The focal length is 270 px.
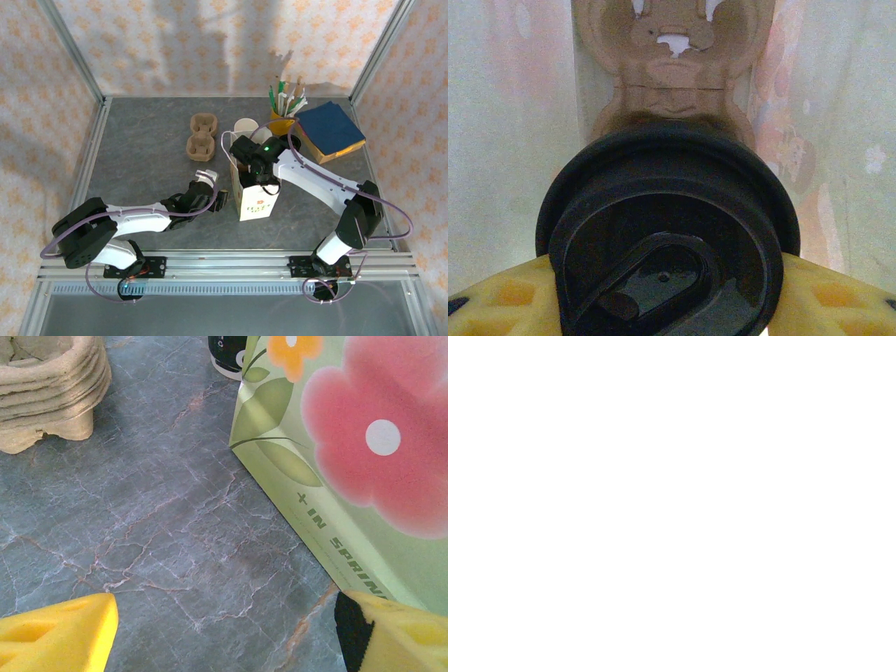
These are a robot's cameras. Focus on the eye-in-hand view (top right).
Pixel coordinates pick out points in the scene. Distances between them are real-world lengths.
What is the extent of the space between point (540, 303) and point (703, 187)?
0.164 ft

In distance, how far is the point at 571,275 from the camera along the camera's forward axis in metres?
0.082

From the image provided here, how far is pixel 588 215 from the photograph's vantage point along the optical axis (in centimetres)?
7.6

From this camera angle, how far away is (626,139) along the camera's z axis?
86 mm

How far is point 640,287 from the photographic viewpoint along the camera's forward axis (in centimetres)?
8.8

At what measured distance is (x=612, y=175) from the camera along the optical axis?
8.0 cm

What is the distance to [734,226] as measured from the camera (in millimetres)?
82

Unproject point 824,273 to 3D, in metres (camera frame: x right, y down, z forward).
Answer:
(0.042, 0.030, 0.076)

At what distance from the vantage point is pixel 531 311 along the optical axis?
6.3cm

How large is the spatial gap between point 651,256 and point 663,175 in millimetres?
28

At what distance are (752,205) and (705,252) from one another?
2.0 centimetres

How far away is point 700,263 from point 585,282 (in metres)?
0.036

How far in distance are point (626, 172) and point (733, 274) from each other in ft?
0.151

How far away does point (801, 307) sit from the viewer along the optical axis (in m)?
0.071

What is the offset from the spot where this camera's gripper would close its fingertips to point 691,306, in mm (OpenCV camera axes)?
(5, 10, -6)

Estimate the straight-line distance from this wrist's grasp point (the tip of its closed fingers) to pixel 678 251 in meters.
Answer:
0.012

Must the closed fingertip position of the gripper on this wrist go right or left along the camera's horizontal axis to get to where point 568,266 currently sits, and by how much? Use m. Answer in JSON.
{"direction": "left", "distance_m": 0.033}

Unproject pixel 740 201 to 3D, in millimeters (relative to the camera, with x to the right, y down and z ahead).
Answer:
(18, 10, 76)

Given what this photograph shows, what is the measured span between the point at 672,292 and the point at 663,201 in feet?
0.107

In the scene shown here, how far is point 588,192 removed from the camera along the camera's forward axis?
7.7 centimetres

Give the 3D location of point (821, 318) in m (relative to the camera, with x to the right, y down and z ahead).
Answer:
(0.034, 0.035, 0.062)
